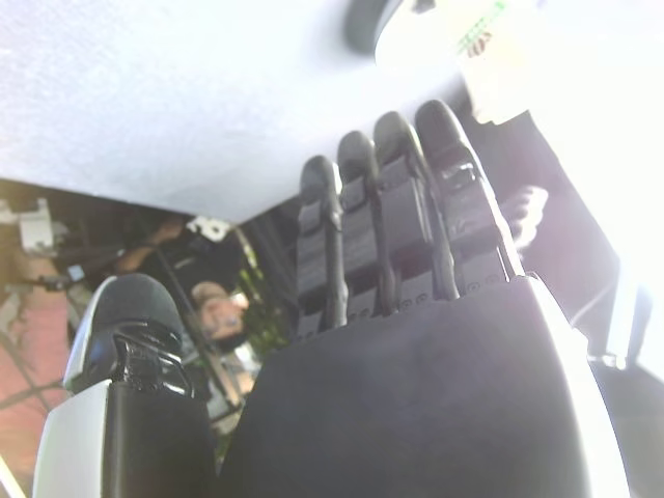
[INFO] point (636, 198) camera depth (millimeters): 543
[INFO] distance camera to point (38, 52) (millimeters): 210
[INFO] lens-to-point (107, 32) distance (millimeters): 222
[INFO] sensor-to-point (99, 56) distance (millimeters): 235
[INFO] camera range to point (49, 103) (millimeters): 251
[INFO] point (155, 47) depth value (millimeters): 252
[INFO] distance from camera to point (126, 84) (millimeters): 272
